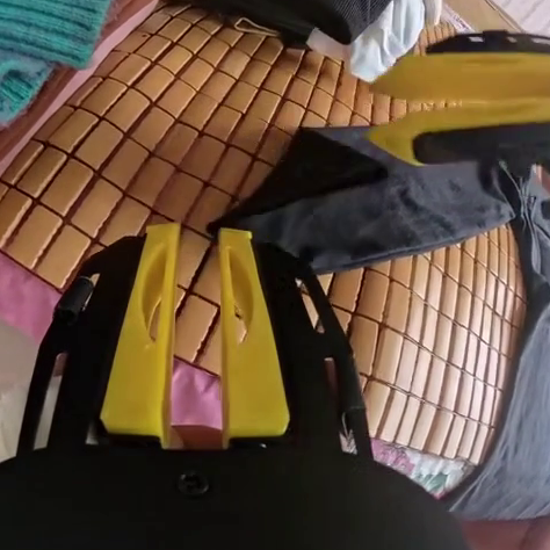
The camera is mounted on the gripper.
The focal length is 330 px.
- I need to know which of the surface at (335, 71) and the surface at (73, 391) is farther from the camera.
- The surface at (335, 71) is the more distant one.
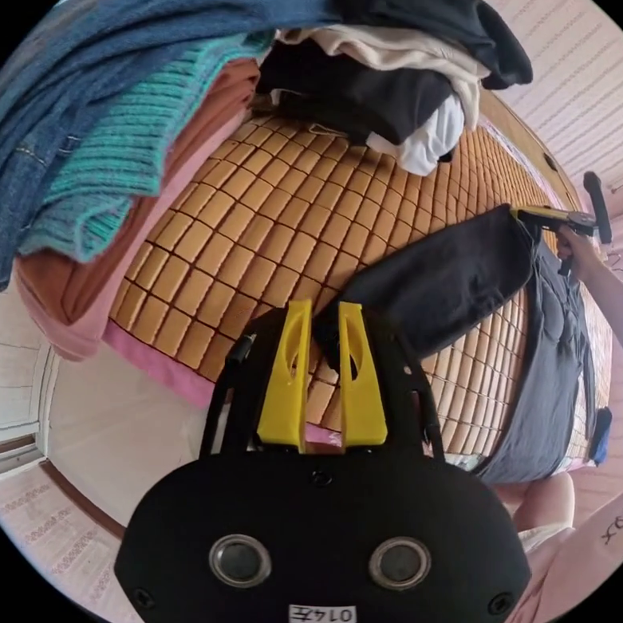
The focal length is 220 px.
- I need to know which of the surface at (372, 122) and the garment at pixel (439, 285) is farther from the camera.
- The garment at pixel (439, 285) is the more distant one.
